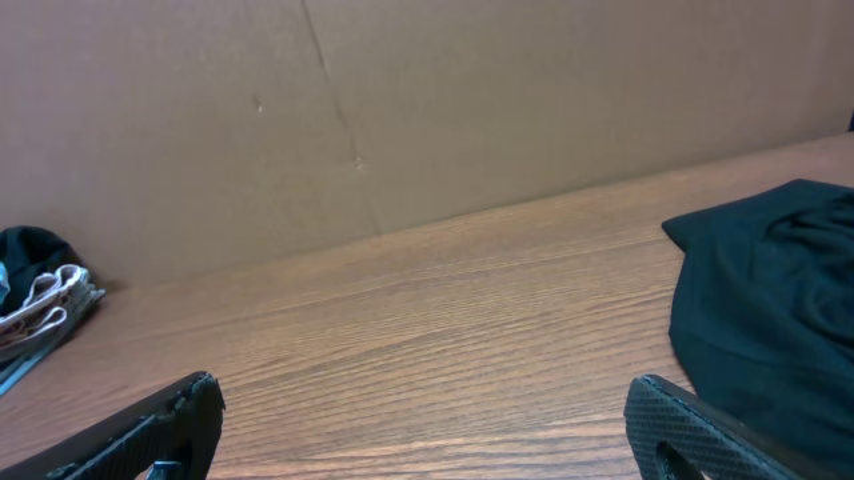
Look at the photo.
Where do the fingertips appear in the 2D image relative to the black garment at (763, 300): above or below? Below.
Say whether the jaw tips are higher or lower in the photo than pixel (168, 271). Lower.
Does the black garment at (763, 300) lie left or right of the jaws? Right.
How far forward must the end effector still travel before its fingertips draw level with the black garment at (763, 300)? 19.5 cm.
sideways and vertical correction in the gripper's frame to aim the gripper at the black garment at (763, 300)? 24.7 cm right, 9.9 cm down.
